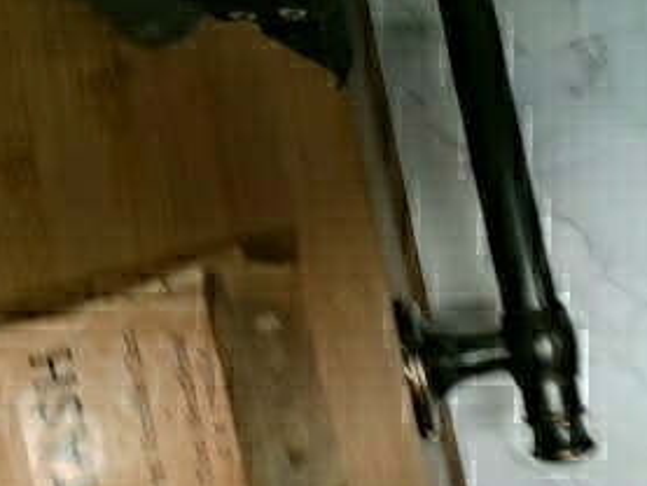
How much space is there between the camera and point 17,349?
202mm

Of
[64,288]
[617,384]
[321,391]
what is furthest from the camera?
[617,384]

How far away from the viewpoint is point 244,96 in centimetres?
24.8

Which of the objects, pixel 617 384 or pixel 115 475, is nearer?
pixel 115 475

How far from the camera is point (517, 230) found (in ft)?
0.880

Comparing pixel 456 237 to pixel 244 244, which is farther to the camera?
pixel 456 237

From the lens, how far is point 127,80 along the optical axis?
0.849 ft

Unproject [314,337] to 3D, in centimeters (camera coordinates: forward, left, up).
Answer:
(23.8, 0.3, -3.1)

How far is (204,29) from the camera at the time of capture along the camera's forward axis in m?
0.253

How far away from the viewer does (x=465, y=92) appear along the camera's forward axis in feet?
0.910

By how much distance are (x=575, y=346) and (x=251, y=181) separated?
135 millimetres

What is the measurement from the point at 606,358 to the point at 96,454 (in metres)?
0.237

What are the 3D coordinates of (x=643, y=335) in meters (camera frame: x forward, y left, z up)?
(0.333, -0.152, -0.044)

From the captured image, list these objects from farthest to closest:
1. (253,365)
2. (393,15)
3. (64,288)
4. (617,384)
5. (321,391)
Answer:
1. (393,15)
2. (617,384)
3. (64,288)
4. (321,391)
5. (253,365)

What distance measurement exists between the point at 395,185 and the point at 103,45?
0.479ft

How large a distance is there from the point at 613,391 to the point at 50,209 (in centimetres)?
25.7

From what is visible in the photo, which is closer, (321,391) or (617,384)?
(321,391)

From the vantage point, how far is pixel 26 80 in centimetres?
26.8

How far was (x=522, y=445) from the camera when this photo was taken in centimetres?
34.3

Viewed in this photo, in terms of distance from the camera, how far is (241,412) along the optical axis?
18.1 centimetres

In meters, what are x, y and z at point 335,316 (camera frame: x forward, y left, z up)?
(0.237, -0.004, -0.024)

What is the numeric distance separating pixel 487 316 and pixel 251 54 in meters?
0.178

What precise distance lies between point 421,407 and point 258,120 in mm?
115
